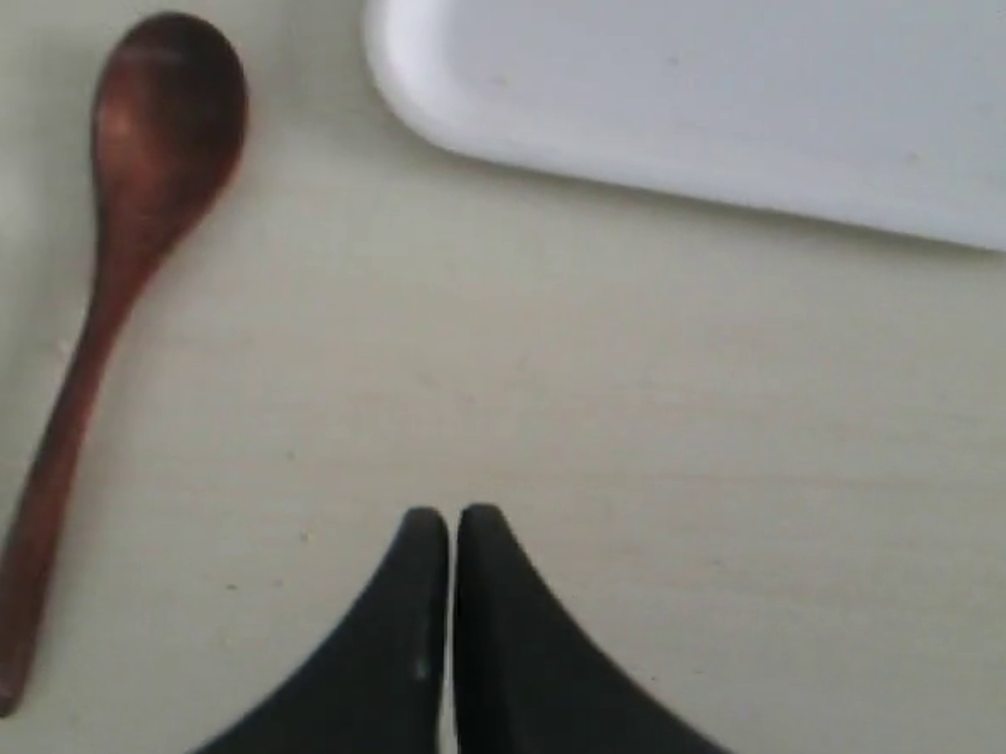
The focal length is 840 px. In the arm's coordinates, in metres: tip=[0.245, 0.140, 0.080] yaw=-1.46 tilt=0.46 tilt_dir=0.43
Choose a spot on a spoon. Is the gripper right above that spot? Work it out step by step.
Spoon: pixel (172, 91)
Where the gripper would land: (506, 499)
Gap right in the image ≈ -0.088 m
Gap up in the image ≈ 0.103 m
Image right, in the arm's axes = (cos(yaw), sin(yaw)) = (cos(-1.46), sin(-1.46)) = (0.111, -0.994)
Image up, in the arm's axes = (-sin(yaw), cos(yaw)) = (0.994, 0.111)
Move = gap right · image right + gap up · image up = -0.088 · (0.111, -0.994) + 0.103 · (0.994, 0.111) = (0.093, 0.099) m
Target = tip + move = (0.245, 0.140) + (0.093, 0.099) = (0.338, 0.239) m
Length of the move = √(0.093² + 0.099²) = 0.136 m
Lined up (within 0.02 m)? 0.136 ≥ 0.02, so no
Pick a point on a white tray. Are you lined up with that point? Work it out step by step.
White tray: pixel (842, 95)
Where the gripper would land: (506, 499)
Gap right in the image ≈ 0.082 m
Gap up in the image ≈ 0.104 m
Image right, in the arm's axes = (cos(yaw), sin(yaw)) = (cos(-1.46), sin(-1.46)) = (0.111, -0.994)
Image up, in the arm's axes = (-sin(yaw), cos(yaw)) = (0.994, 0.111)
Move = gap right · image right + gap up · image up = 0.082 · (0.111, -0.994) + 0.104 · (0.994, 0.111) = (0.112, -0.070) m
Target = tip + move = (0.245, 0.140) + (0.112, -0.070) = (0.357, 0.070) m
Length of the move = √(0.112² + (-0.070)²) = 0.132 m
Lined up (within 0.02 m)? 0.132 ≥ 0.02, so no
